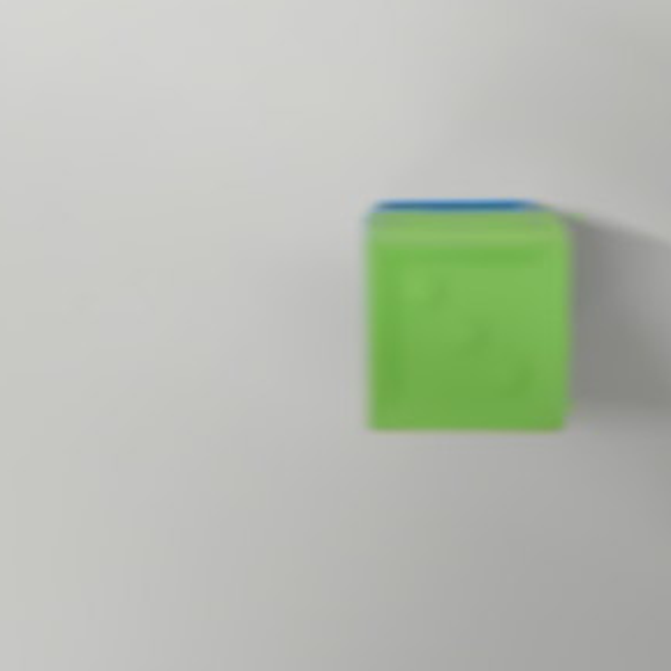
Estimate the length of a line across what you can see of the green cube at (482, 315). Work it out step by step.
Physical size ≈ 5.2 cm
Edge pixels: (369, 315), (568, 315)
Size in pixels = 568 − 369 = 199 px
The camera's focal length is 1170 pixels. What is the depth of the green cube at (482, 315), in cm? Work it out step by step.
Distance = focal length × physical size / size in pixels = 1170 × 5.2 / 199 = 30.6 cm
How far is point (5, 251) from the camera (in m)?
0.404
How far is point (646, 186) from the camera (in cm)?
39.6
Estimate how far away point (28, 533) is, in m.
0.432
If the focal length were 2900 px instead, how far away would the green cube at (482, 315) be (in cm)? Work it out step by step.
Distance = focal length × physical size / size in pixels = 2900 × 5.2 / 199 = 75.8 cm
